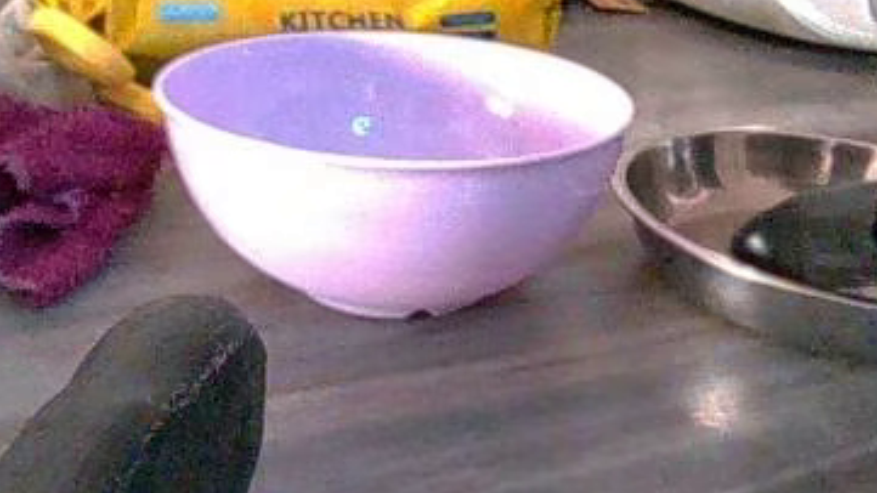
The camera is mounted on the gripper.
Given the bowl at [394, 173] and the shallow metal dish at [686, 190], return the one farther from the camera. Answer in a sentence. Between the shallow metal dish at [686, 190] and the bowl at [394, 173], the one that lies farther from the camera is the shallow metal dish.
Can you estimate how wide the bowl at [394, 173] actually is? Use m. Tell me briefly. The breadth of the bowl at [394, 173] is about 0.120 m.
